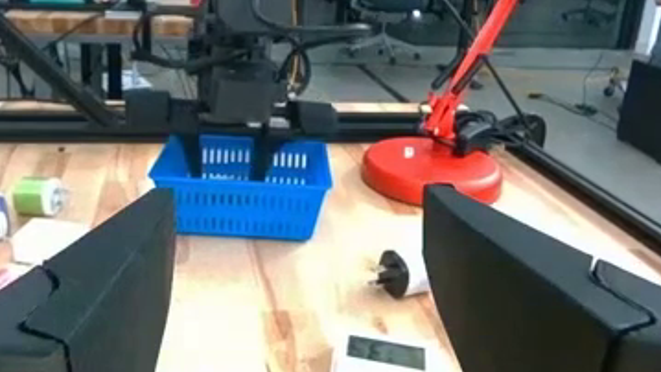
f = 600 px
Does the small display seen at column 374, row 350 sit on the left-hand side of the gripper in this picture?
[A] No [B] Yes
[A] No
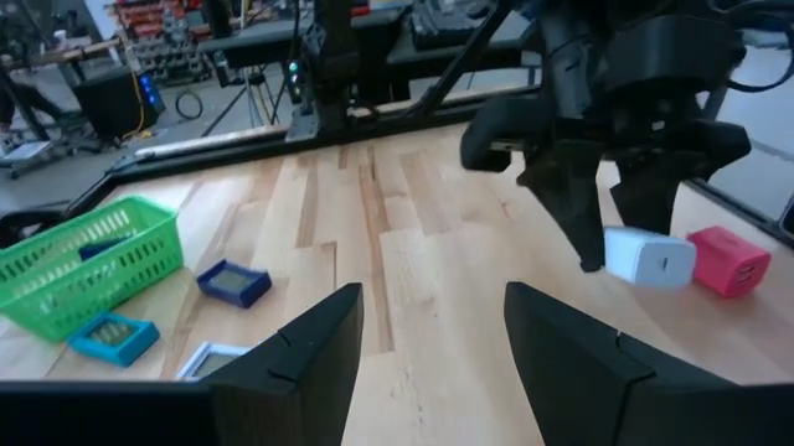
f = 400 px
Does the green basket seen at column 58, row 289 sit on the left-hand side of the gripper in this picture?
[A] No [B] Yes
[B] Yes
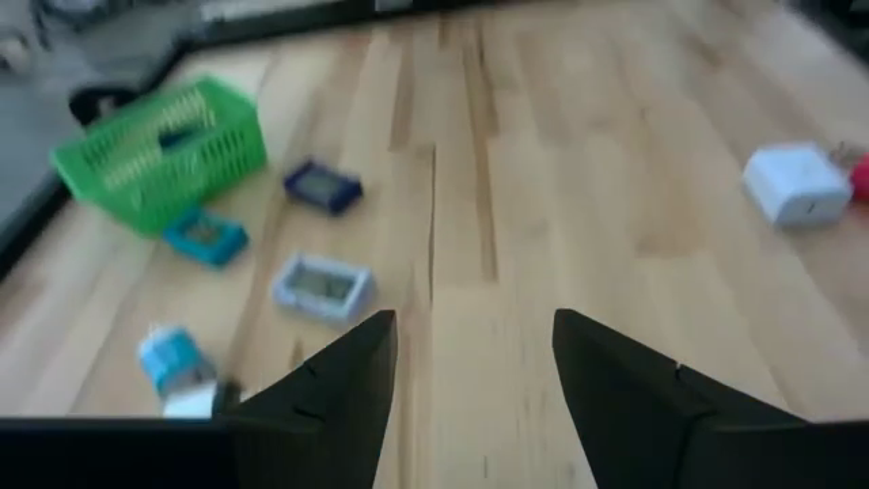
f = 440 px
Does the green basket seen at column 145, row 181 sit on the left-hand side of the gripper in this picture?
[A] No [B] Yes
[B] Yes
